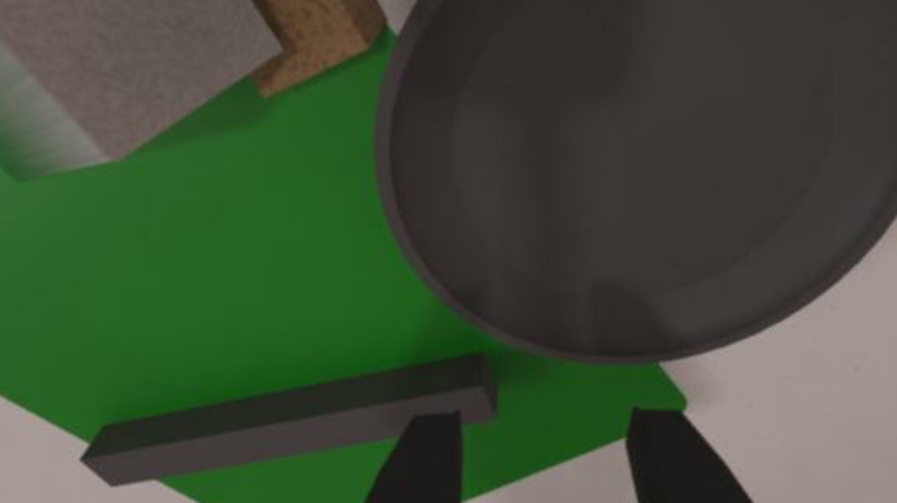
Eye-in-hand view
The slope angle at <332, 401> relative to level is 90°.
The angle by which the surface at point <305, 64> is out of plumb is 90°.
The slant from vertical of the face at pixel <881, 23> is 55°.
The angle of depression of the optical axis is 54°.
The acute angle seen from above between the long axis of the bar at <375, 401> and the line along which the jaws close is 15°.
